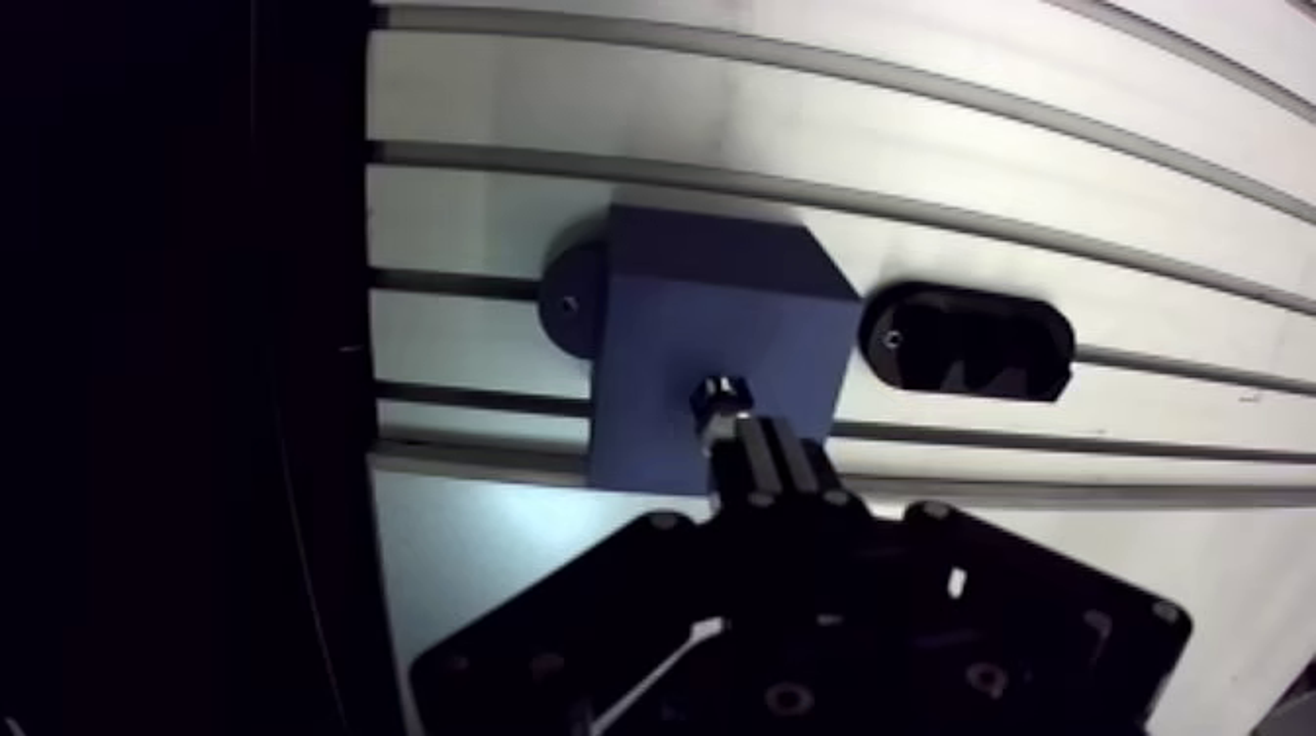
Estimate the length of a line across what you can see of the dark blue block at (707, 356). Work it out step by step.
True size: about 7.4 cm
Edges: (600, 345), (843, 371)
Apparent size = sqrt((843 - 600)^2 + (371 - 345)^2) = 244 px
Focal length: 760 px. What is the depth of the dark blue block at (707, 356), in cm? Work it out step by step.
Depth = focal length * true size / apparent size = 760 * 7.4 / 244 = 23.0 cm
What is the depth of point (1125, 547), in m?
0.35
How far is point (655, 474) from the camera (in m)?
0.24
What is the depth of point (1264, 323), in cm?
29.6
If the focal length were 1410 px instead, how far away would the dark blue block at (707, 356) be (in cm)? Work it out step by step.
Depth = focal length * true size / apparent size = 1410 * 7.4 / 244 = 42.8 cm
